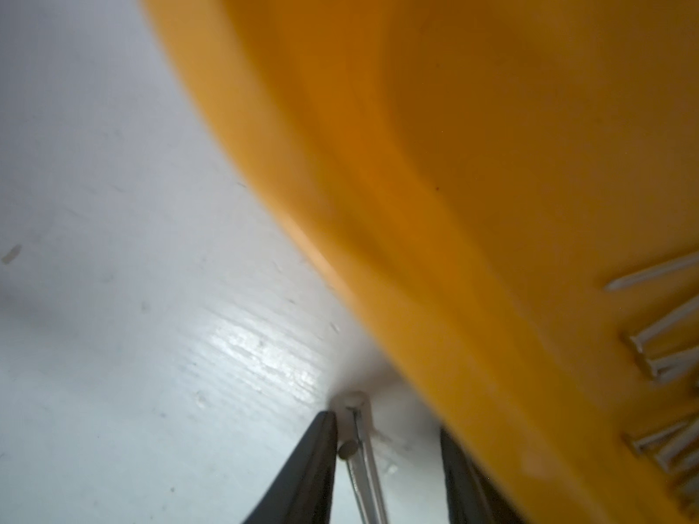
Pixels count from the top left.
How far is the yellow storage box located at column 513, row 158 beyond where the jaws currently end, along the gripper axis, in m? 0.015 meters
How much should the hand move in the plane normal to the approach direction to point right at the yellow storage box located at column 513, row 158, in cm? Right 3.1 centimeters, up 7.6 centimeters
